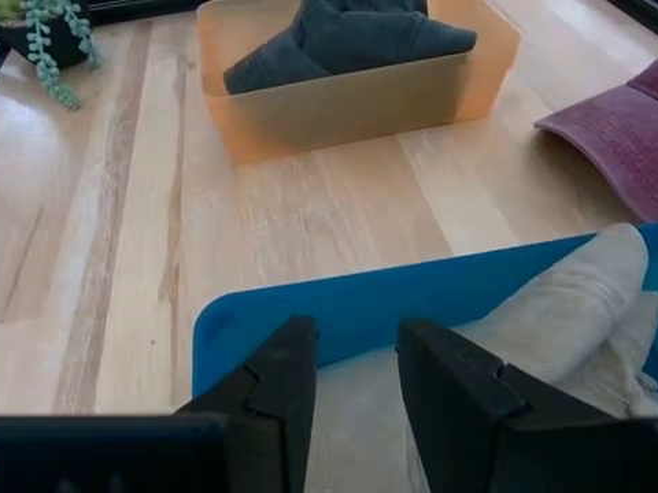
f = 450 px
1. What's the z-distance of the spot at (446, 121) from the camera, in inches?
Approximately 15.4in.
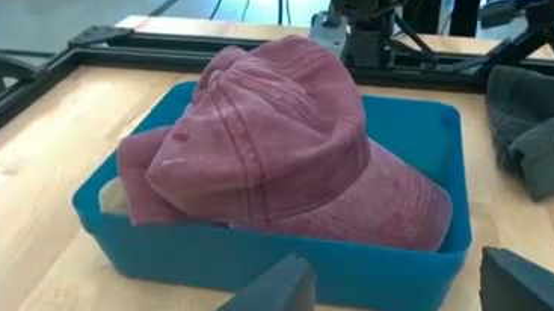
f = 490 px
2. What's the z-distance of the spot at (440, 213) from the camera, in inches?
Approximately 13.1in.
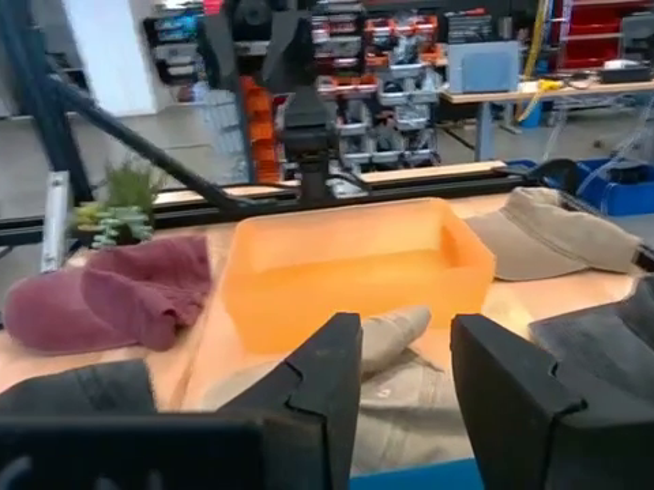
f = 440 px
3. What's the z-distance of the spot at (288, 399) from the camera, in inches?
Approximately 2.5in.
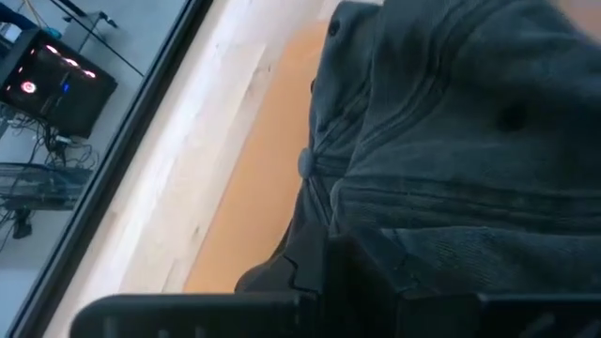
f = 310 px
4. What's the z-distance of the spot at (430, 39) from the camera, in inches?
Approximately 4.4in.
